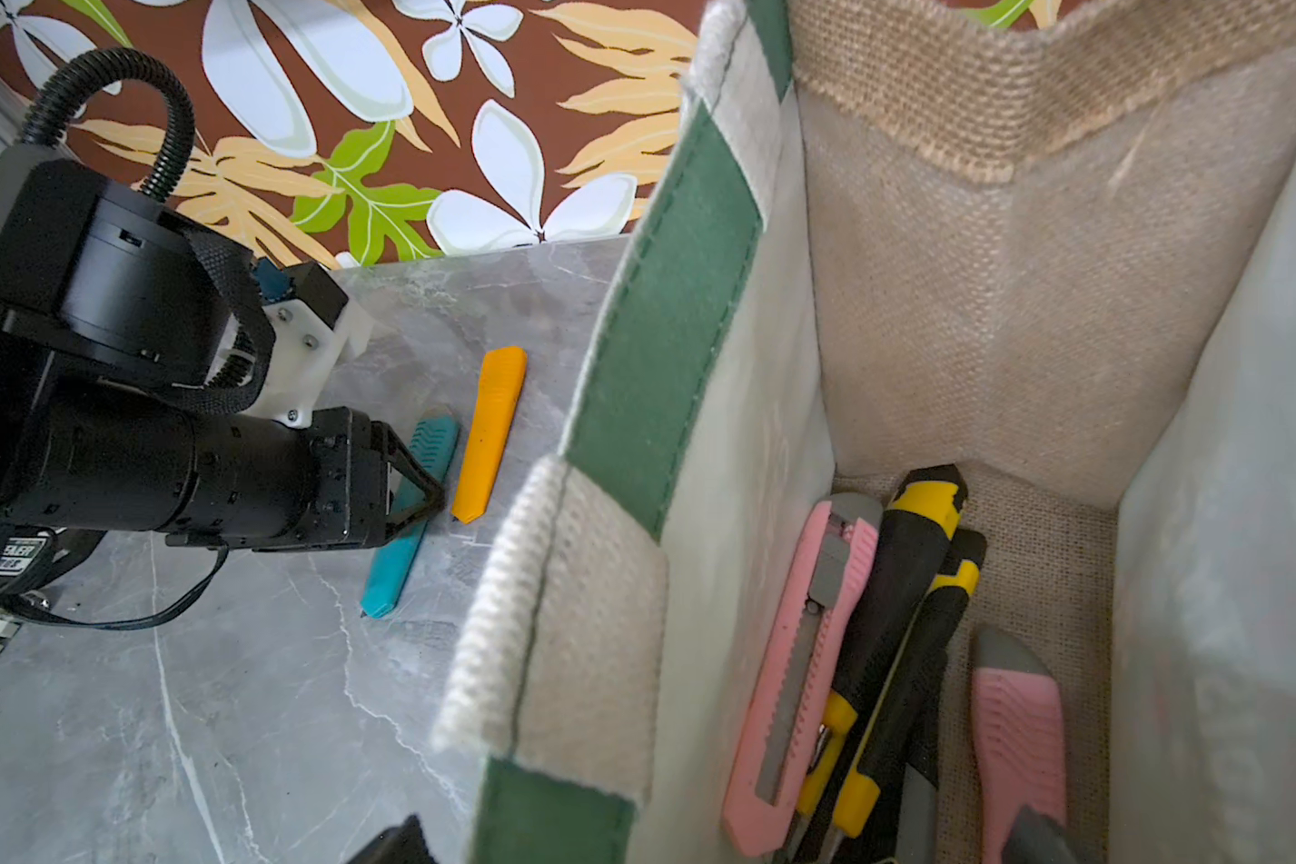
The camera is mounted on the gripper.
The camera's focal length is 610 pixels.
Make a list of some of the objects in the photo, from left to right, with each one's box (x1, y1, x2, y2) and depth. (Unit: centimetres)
orange utility knife: [452, 347, 527, 523], 45.3 cm
pink utility knife: [724, 492, 882, 857], 26.9 cm

